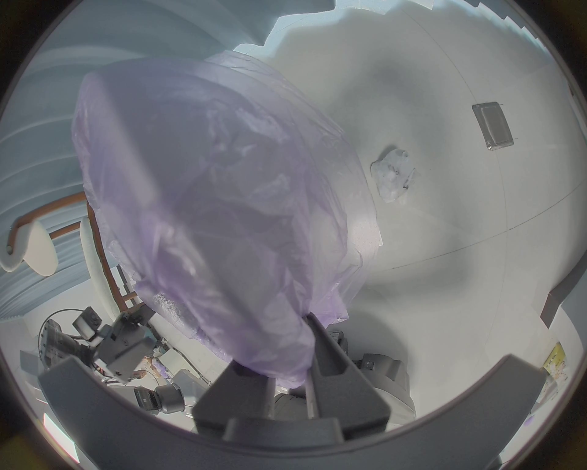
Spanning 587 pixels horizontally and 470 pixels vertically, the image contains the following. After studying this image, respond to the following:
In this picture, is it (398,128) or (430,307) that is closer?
(398,128)

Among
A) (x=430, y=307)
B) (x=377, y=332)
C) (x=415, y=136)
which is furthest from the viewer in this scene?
(x=377, y=332)

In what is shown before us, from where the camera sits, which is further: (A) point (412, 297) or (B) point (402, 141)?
(A) point (412, 297)

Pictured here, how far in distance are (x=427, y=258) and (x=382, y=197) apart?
7.89 inches

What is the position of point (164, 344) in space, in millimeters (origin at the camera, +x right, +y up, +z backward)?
(-2449, -2072, -2090)

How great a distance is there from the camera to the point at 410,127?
263 mm

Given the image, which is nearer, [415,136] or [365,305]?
[415,136]

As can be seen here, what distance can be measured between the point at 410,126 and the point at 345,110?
0.15 metres

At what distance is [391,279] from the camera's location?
37.6 cm

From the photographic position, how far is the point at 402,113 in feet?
0.85

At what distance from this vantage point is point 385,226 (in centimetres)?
34.8

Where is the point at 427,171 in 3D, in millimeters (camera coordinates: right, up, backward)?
(305, 142, -276)

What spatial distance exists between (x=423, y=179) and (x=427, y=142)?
3.41 inches

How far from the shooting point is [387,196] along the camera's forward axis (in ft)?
0.99

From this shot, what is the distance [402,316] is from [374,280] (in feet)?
0.54

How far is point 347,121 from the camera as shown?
31.2 cm

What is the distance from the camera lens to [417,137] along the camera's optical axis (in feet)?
0.86

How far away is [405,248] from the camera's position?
342 mm

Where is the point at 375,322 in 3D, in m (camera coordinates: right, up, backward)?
(0.264, -0.282, -0.432)

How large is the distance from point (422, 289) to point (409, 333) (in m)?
0.18

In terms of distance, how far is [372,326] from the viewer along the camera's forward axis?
17.22 inches

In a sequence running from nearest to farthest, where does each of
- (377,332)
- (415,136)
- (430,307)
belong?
(415,136) → (430,307) → (377,332)

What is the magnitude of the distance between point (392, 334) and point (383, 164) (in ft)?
1.69
